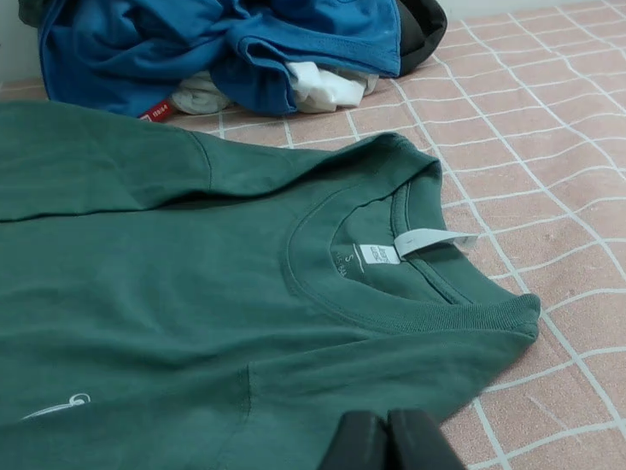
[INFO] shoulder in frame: yes
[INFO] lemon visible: no
